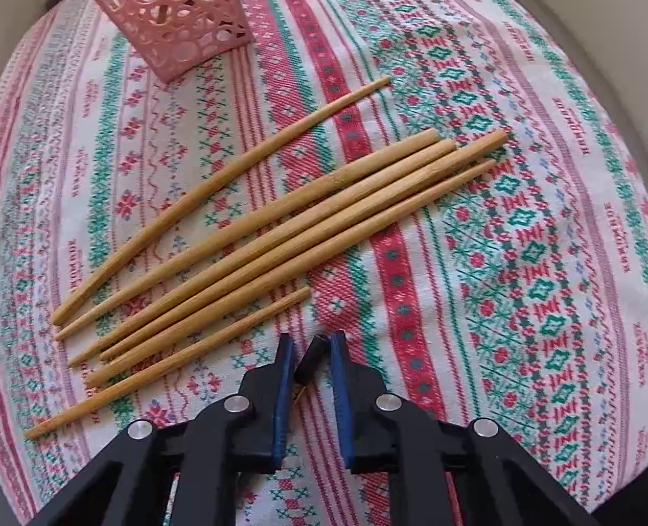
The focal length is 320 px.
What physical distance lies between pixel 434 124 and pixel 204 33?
14.2cm

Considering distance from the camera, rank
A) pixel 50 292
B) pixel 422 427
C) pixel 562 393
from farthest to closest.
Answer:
pixel 50 292, pixel 562 393, pixel 422 427

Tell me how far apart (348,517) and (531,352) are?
113 mm

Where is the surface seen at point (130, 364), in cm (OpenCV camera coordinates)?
(-9.6, 5.0, 12.8)

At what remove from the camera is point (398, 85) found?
0.146 metres

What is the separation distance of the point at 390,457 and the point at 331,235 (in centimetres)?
9.1

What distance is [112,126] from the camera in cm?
16.0

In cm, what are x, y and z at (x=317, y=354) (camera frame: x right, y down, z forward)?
(-0.2, 3.6, 12.2)

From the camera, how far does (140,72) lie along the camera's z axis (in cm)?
16.7

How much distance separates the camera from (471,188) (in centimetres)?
13.3

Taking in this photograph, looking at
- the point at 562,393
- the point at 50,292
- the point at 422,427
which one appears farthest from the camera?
the point at 50,292

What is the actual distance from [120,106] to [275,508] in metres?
0.257

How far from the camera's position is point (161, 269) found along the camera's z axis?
0.441 feet

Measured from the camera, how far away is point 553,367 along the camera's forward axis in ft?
0.374

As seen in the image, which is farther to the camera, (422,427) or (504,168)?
(504,168)

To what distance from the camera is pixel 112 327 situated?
134 mm

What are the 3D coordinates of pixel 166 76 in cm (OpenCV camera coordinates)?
(-9.9, -12.1, 15.7)

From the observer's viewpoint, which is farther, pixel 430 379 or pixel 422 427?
pixel 430 379

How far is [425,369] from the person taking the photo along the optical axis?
4.75 inches

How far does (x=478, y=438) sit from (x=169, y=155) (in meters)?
0.182

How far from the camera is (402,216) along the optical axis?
13.2 centimetres

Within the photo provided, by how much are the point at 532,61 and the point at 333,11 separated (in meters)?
0.138
